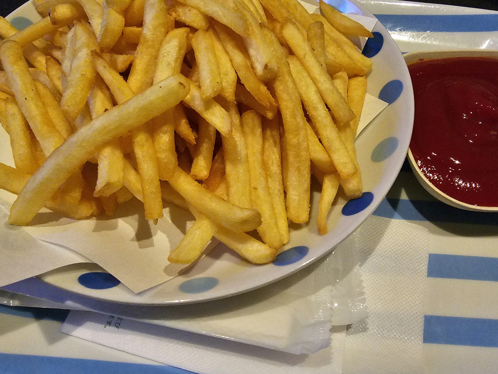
- If you measured the single french fry at [293, 138] with a tape, what would you get along its longest side?
- About 90 millimetres.
